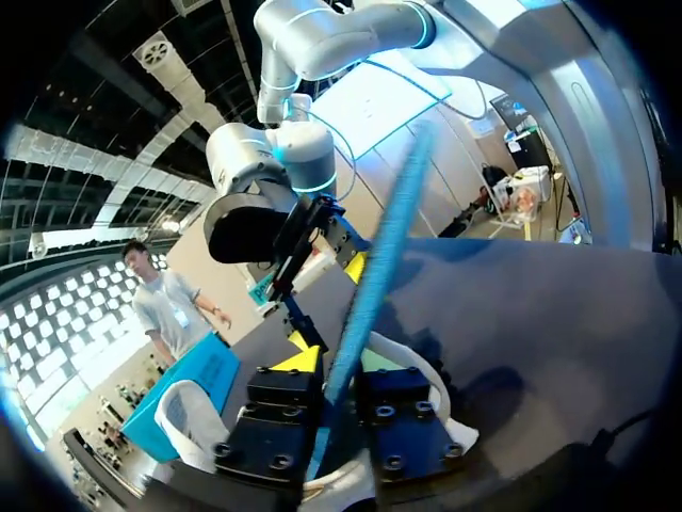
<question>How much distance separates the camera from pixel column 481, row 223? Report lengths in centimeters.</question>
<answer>The depth is 197.3 centimeters.</answer>
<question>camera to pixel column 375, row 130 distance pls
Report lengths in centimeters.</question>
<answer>Estimated at 156.9 centimeters.</answer>
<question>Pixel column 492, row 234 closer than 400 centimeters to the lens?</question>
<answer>yes</answer>
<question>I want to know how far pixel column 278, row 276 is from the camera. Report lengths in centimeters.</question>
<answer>Close to 22.9 centimeters.</answer>
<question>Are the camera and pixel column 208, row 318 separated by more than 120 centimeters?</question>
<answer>yes</answer>
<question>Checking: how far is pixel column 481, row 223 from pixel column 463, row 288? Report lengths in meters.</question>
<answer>Looks like 2.178 meters.</answer>
